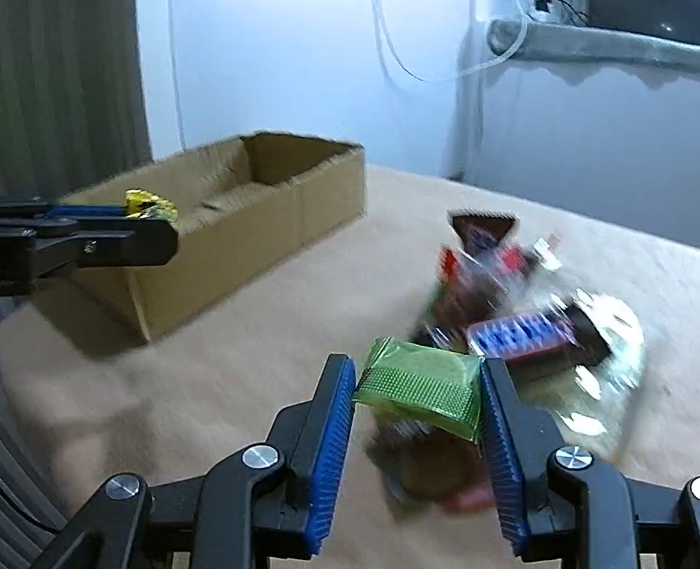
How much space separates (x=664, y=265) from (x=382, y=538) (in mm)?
316

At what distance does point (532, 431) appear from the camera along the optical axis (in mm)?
83

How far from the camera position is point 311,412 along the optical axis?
3.72 inches

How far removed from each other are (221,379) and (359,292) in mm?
116

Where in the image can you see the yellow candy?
(150,204)

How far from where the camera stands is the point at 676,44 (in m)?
0.54

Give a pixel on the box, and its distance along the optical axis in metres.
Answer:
(257, 222), 0.318 metres

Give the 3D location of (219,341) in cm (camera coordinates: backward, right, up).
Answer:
(-27.6, -8.1, -3.6)

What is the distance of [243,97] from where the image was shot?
0.48 metres

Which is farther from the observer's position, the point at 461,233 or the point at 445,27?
the point at 445,27

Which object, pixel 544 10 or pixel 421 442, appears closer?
pixel 421 442

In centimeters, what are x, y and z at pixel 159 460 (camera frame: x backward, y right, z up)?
(-19.9, -9.4, -8.5)

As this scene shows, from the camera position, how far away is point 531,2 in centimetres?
91.7

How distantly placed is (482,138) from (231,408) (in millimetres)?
799

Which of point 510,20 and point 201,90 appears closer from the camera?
point 201,90

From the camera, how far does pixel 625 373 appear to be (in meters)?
0.18

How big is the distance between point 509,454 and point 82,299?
0.35 metres

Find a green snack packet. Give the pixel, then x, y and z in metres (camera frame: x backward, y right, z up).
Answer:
(419,391), at (-0.109, 0.016, -0.026)

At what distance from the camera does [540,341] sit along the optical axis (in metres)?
0.17

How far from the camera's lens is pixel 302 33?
503mm
